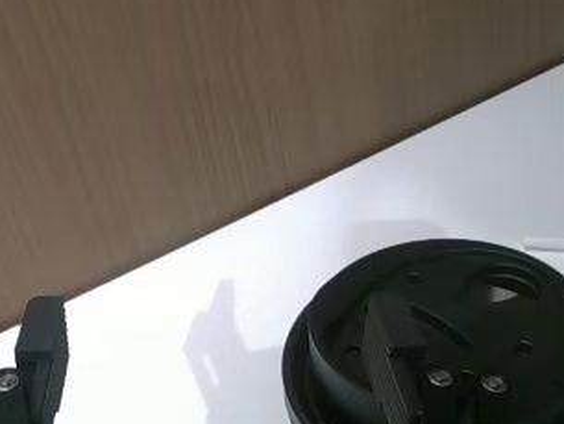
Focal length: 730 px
Tell me the depth offset from the spot at [298, 300] to the spot at [291, 130]. Answer in millimetres.
71
depth from camera for the spot at [87, 252]
Answer in millimetres.
411
Compute the depth of the spot at [550, 276] in camera coordinates. Answer in millimetres.
206
